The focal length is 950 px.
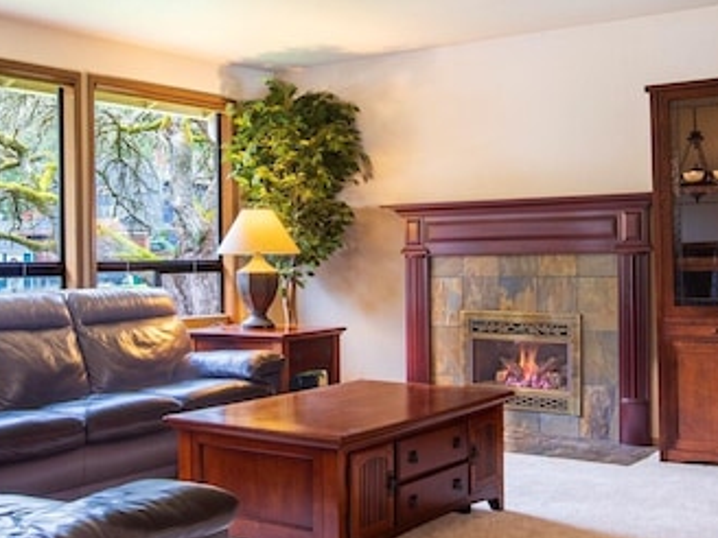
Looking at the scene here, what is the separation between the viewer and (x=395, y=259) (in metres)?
6.62

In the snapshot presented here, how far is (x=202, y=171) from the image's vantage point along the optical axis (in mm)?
6691

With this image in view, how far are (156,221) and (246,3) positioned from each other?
1.82 metres

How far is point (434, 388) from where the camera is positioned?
14.1 ft

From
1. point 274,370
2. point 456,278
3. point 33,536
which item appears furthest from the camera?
point 456,278

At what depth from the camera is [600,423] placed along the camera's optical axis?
5666 mm

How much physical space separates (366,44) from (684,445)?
3.09 m

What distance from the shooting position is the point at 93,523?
1.98 meters

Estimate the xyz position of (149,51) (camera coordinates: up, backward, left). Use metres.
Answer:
(1.42, -6.14, 1.37)

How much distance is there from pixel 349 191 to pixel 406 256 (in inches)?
31.3

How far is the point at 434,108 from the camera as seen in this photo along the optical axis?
6401mm

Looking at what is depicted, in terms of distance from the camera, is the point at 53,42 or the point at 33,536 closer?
the point at 33,536

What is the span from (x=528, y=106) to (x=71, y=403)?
3386 mm

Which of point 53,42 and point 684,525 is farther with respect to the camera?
point 53,42

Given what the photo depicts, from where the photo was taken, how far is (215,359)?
491 centimetres

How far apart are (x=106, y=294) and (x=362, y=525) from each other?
2265mm

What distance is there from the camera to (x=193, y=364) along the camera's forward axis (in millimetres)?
4962

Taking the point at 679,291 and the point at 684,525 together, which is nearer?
the point at 684,525

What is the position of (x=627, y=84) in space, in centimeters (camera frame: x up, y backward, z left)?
(109, -572, -157)

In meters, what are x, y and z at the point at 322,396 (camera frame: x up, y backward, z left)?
(-0.54, -4.06, 0.16)

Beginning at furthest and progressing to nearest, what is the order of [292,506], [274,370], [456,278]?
[456,278] → [274,370] → [292,506]

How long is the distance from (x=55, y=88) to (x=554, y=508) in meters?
3.67

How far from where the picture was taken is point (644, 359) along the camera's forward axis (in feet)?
18.1
